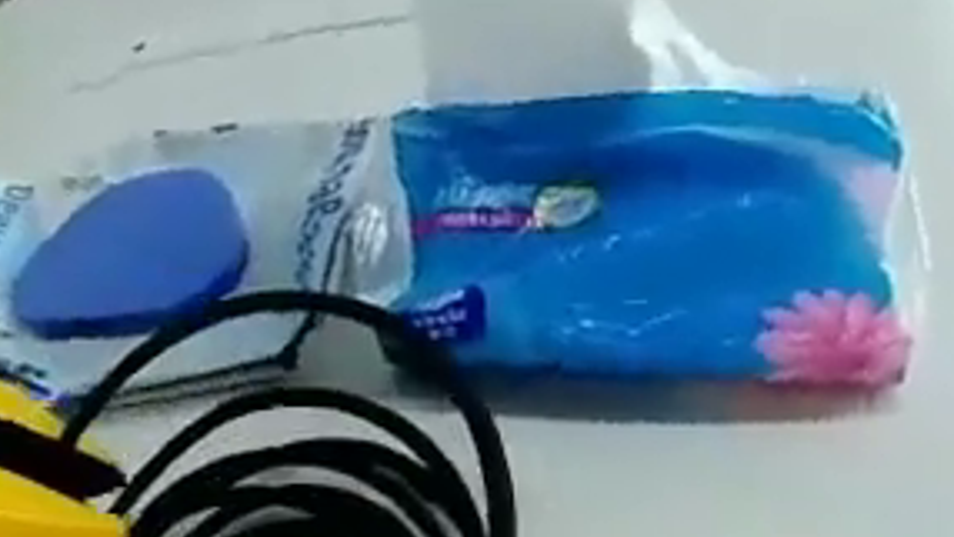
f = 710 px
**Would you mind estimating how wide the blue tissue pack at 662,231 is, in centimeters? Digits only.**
6.8

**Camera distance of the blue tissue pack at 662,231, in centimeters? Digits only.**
16.1

